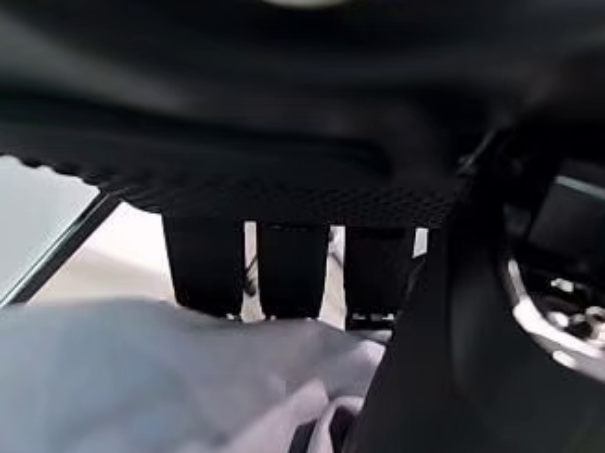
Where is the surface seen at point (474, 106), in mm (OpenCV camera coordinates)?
(19, -13, 63)

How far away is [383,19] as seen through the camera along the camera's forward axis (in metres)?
0.057

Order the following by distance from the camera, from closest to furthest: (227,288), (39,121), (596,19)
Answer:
(596,19)
(39,121)
(227,288)

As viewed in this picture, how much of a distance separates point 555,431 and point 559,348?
0.035 ft

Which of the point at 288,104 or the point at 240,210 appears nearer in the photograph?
the point at 288,104

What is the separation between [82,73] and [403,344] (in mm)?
50

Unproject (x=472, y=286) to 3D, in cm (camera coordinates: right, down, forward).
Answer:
(2.0, 0.7, 6.5)

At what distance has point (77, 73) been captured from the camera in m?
0.068

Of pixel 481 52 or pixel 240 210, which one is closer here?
pixel 481 52

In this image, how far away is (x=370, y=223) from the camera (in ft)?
0.346

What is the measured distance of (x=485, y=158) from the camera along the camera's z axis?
2.84 inches

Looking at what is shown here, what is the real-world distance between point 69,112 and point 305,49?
0.032 m

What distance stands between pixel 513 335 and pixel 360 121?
0.098 feet

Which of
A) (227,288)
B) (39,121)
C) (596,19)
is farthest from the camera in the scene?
(227,288)

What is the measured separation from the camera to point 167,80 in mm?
66

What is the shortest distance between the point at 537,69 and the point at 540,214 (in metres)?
0.017

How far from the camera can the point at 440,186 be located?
0.256 ft

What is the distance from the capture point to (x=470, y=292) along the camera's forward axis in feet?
0.214

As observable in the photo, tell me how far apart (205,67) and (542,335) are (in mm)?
46

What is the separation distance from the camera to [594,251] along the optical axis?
0.068 m

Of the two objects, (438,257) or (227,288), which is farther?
(227,288)

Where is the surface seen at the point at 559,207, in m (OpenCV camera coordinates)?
(0.030, -0.002, 0.066)

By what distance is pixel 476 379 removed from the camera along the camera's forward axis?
0.210ft
